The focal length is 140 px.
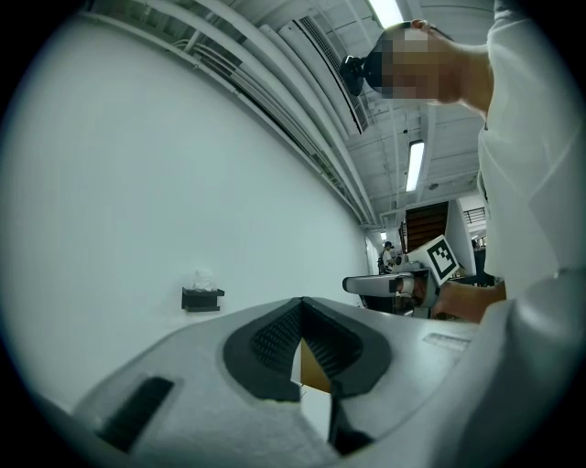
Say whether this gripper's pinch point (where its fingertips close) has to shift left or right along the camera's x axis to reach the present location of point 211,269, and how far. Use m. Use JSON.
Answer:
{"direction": "left", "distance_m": 0.440}

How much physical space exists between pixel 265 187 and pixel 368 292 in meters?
1.059

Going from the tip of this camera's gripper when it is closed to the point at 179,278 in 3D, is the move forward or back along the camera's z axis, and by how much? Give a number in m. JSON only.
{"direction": "forward", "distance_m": 0.396}

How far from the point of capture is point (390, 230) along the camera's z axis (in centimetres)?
465.2

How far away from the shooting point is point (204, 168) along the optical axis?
678 millimetres

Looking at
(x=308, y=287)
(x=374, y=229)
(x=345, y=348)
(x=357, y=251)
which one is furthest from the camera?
(x=374, y=229)

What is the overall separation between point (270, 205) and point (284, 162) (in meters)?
0.582

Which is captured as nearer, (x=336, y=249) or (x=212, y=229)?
(x=212, y=229)

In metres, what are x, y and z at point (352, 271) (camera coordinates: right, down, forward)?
(1.211, 0.781, 2.680)

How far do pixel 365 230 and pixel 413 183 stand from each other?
2.868 meters

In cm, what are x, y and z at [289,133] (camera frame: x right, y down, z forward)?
(-5.2, -114.8, 138.6)

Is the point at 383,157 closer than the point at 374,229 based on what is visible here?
Yes

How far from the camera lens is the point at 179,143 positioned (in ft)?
1.789

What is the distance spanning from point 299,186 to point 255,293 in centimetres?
119.1

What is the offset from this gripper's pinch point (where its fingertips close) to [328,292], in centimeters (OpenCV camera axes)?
(42.0, 69.1, 153.5)

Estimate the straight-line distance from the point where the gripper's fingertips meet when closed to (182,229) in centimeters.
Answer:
70.6

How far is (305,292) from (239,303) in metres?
0.698

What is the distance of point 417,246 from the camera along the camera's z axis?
11.472ft

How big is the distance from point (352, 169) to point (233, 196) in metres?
1.641

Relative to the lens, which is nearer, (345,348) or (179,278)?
(345,348)

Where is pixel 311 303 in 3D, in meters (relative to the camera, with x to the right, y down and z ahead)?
(0.013, 0.054, 0.100)

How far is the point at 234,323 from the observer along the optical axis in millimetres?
65

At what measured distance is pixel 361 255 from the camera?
3519 mm

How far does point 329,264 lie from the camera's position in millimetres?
1776

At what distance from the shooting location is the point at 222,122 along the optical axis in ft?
2.569

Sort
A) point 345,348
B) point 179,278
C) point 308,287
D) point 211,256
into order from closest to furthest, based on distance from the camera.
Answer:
point 345,348 → point 179,278 → point 211,256 → point 308,287

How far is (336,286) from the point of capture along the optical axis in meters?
1.881
